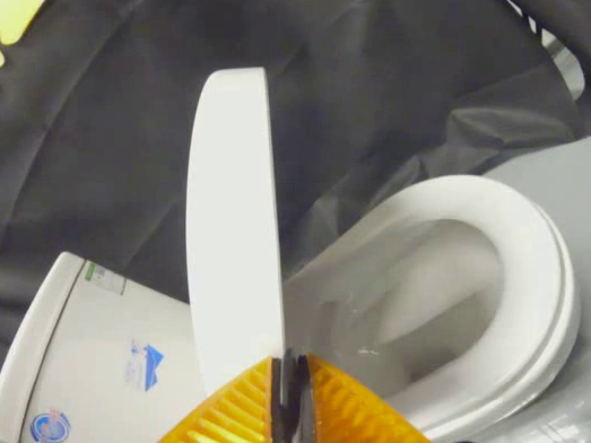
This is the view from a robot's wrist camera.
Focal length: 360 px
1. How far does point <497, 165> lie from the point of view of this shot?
28.3 inches
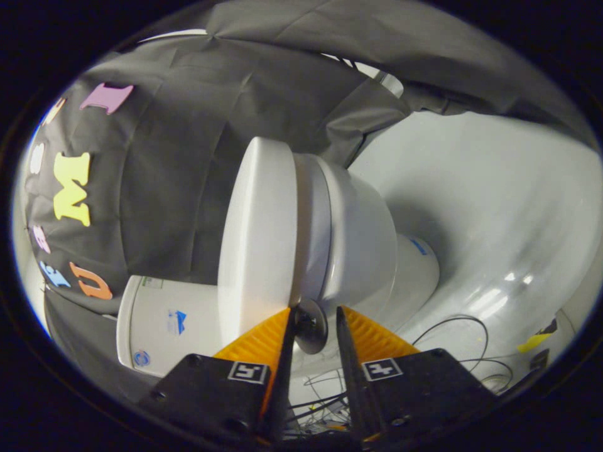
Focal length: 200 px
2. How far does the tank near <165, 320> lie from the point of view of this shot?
15.1 inches
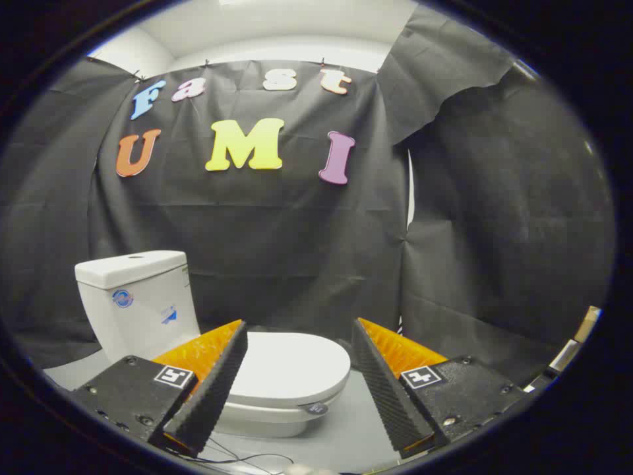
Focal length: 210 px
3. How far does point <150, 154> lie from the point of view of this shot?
35.6 inches
